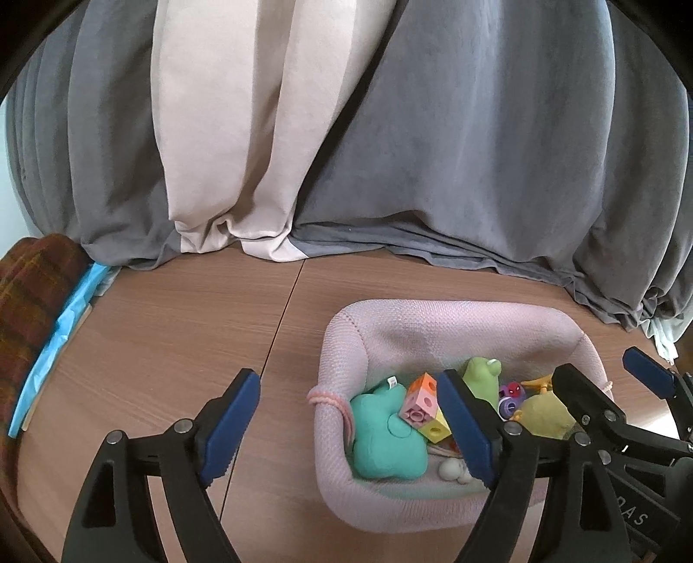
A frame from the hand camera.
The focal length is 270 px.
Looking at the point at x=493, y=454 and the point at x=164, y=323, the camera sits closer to the point at x=493, y=454.
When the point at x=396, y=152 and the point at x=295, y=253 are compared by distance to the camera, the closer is the point at x=396, y=152.
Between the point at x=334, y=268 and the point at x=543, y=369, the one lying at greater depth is the point at x=334, y=268.
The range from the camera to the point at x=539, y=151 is 28 centimetres.
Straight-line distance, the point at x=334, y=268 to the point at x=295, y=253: 7 centimetres.
